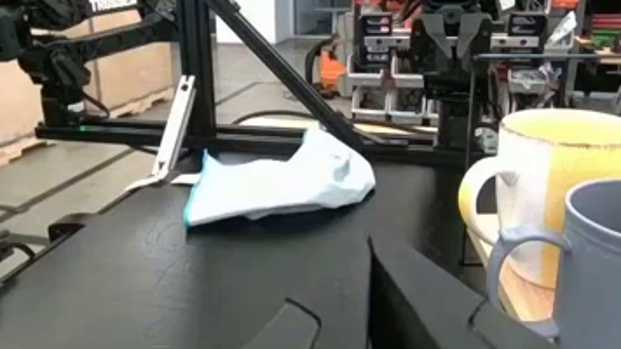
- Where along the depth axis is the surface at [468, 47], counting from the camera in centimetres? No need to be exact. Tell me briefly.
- Maybe 55 cm.
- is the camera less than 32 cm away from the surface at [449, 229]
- no
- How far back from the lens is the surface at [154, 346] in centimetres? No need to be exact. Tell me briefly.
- Maybe 40 cm.
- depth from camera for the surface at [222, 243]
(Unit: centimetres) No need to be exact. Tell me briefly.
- 54 cm from the camera.
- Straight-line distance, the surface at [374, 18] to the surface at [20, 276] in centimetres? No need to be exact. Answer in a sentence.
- I get 200 cm.
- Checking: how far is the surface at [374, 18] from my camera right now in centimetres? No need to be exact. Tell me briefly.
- Approximately 227 cm.
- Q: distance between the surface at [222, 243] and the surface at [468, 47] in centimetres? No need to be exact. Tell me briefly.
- About 31 cm, straight-line.
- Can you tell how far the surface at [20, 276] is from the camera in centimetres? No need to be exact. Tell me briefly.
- 48 cm.
